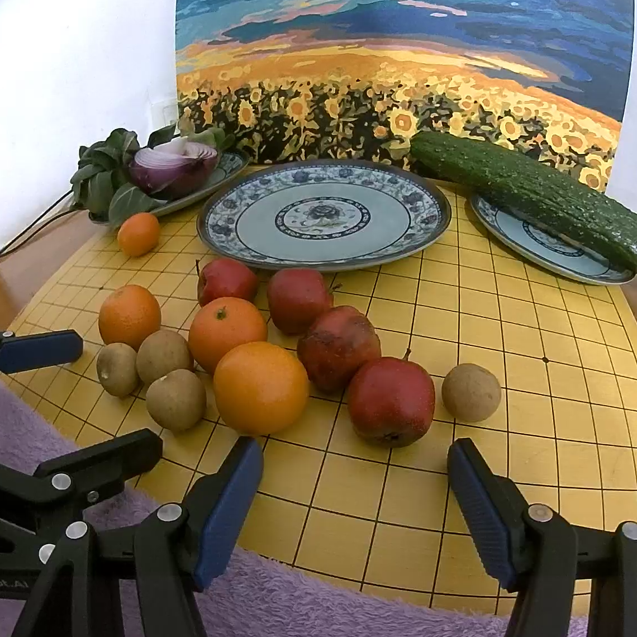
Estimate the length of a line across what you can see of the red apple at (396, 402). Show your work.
Actual size ≈ 3.0 cm
Endpoints: (347, 402), (435, 402)
Size in the image = 435 - 347 = 88 px
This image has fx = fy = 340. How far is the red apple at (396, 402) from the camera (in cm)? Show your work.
Distance from the camera = focal length × actual size / size in the image = 340 × 3.0 / 88 = 11.6 cm
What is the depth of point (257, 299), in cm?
17.8
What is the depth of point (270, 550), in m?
0.101
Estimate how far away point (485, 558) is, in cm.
7.4
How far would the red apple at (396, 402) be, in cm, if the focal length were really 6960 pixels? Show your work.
Distance from the camera = focal length × actual size / size in the image = 6960 × 3.0 / 88 = 237.3 cm
